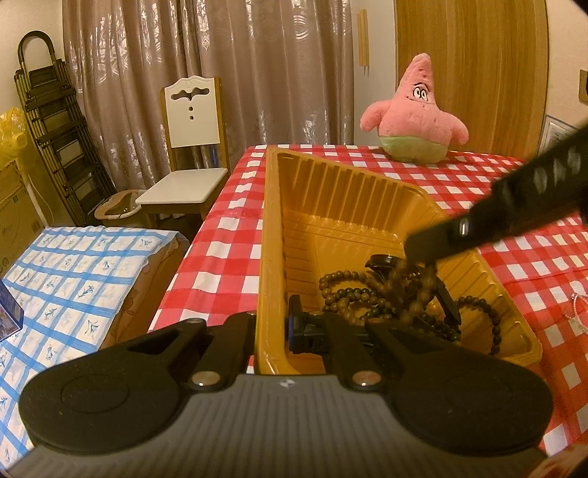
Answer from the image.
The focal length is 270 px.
[INFO] depth to the orange plastic tray @ 272,235: 17 cm.
[INFO] Distance (the pink star plush @ 415,114, the orange plastic tray @ 272,235): 46 cm.
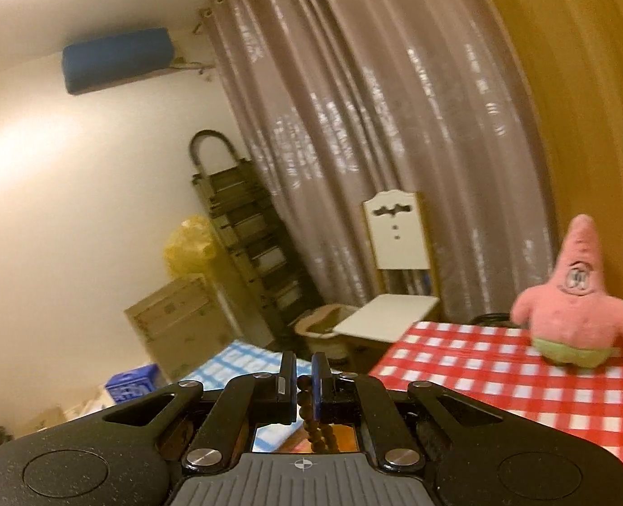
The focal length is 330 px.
[INFO] depth to the spot at 184,59: 212 cm.
[INFO] Distance (the spot at 177,278, the spot at 254,57): 147 cm.
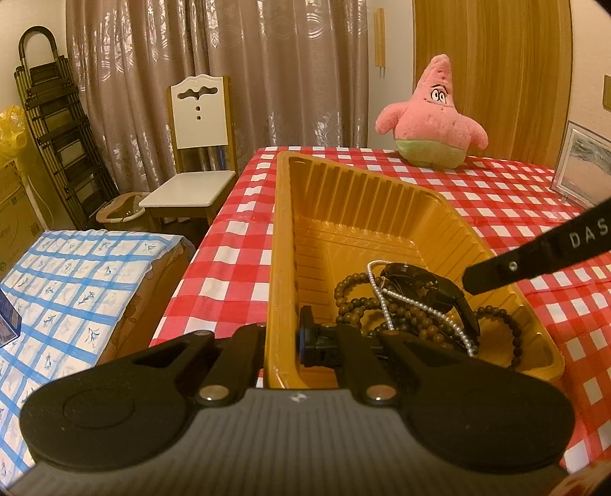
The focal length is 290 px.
[INFO] depth to the black wristwatch @ 420,282: 22 cm.
[INFO] Distance (the red-and-white checked tablecloth @ 229,260, the ribbed golden plastic tray @ 285,237): 17 cm.
